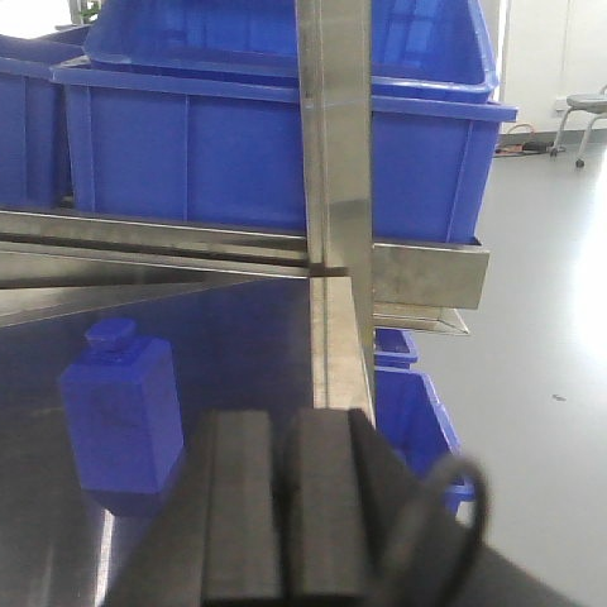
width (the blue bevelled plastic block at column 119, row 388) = 5.6 cm
